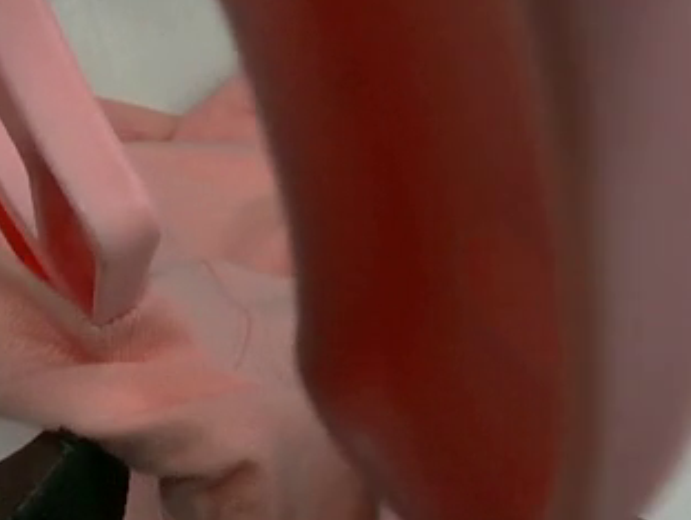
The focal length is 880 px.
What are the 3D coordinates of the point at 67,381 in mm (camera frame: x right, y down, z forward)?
(-40, 17, 123)

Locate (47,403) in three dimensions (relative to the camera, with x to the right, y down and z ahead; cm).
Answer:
(-4.2, 2.0, 12.1)

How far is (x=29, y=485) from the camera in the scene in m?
0.094

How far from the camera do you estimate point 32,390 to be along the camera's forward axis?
4.84 inches

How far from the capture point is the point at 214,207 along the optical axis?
368mm

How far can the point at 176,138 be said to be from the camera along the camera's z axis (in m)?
0.407

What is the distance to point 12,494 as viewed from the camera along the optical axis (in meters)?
0.091

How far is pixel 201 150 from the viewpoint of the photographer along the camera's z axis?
382mm

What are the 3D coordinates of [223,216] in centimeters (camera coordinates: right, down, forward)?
(-5.2, -1.8, 36.6)

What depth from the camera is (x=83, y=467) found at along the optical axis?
10.8 centimetres

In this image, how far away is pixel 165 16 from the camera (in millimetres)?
432

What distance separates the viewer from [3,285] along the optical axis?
129mm
